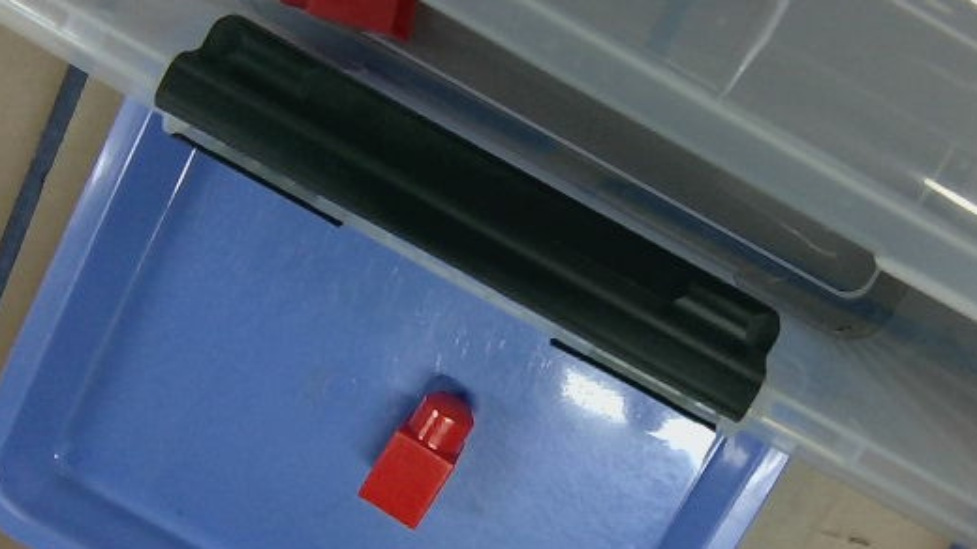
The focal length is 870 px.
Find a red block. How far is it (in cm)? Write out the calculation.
Pixel: (412, 469)
Edge pixels: (385, 513), (457, 398)
Size in pixels = √((457 - 385)² + (513 - 398)²) = 136 px
Actual size ≈ 6.1 cm
Distance = focal length × actual size / size in pixels = 870 × 6.1 / 136 = 39.0 cm
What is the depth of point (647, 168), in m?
0.40
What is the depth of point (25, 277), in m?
0.42
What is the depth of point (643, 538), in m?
0.42
